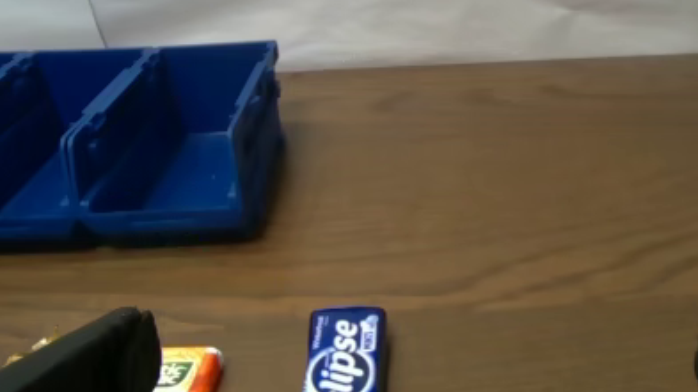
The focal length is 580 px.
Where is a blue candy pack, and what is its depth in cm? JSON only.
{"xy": [343, 380], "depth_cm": 26.1}
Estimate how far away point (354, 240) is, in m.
0.383
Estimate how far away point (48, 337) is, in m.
0.314
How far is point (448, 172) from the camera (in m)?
0.450
